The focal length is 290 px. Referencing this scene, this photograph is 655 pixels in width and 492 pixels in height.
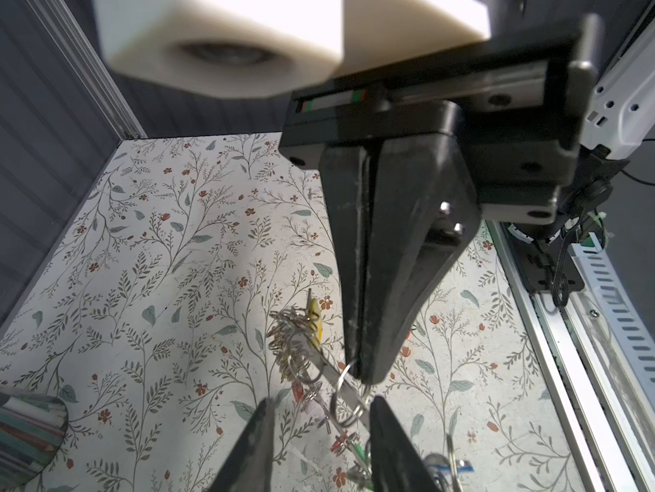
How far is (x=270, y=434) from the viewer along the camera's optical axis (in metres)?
0.085

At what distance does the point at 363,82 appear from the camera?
0.103m

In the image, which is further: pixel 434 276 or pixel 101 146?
pixel 101 146

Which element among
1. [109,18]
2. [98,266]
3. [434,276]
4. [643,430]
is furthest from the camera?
[98,266]

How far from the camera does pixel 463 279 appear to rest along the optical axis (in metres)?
0.403

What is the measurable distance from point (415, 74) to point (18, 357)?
1.819 feet

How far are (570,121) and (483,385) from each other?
0.325 meters

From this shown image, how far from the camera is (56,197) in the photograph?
0.504 m

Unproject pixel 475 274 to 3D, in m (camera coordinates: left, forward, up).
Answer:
(-0.206, 0.406, -0.037)

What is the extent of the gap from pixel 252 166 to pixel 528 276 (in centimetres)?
48.1

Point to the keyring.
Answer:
[336,409]

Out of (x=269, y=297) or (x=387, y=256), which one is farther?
(x=269, y=297)

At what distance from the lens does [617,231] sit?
430mm

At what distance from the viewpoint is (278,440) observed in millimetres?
308

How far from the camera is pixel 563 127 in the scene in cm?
8.4

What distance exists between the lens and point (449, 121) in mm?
83

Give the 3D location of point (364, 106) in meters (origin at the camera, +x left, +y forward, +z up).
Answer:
(-0.013, 0.101, 0.045)

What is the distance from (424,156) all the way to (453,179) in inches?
0.58
